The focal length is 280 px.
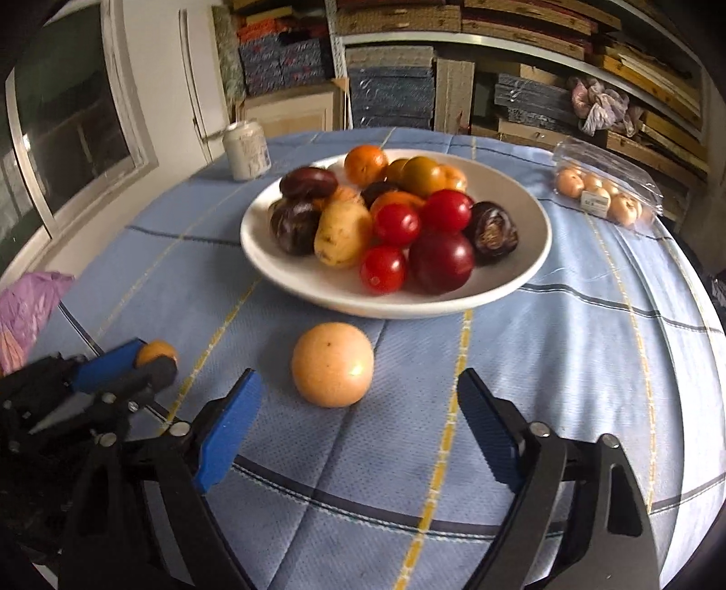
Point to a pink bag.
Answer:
[27, 309]

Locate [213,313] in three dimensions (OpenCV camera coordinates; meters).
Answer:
(-0.112, 0.011, 0.194)

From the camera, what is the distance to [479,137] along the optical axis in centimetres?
42.5

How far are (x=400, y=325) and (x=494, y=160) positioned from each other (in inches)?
13.66

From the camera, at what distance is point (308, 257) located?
0.690 feet

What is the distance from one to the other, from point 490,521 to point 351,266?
0.569 feet

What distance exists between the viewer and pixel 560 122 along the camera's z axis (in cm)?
76.3

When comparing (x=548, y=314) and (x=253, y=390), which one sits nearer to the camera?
(x=253, y=390)

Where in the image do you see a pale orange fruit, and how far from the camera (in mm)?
[332, 370], 124 mm

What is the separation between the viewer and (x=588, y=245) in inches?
8.30

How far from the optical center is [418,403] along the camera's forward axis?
0.446 ft

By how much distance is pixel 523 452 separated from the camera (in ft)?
0.20

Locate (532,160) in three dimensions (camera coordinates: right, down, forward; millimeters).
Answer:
(294, -233, 360)

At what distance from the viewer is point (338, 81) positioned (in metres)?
0.96

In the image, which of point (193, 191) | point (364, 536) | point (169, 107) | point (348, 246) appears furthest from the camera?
point (169, 107)

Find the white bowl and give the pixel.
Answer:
(508, 274)

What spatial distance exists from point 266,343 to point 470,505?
5.93 inches

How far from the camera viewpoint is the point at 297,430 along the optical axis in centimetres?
13.1

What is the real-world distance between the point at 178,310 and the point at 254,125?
0.971 ft

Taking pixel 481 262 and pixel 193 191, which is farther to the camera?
pixel 193 191
